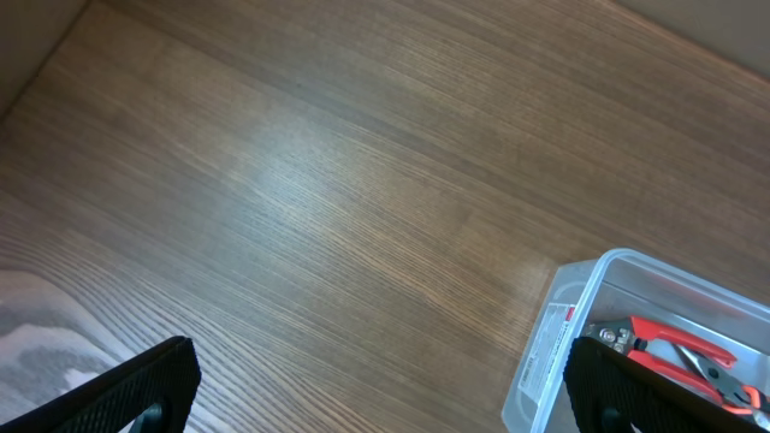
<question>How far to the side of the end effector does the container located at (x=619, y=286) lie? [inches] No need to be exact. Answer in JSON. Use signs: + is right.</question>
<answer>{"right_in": 9}</answer>
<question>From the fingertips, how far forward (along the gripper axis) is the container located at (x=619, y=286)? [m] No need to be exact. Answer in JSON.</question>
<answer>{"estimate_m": 0.24}</answer>
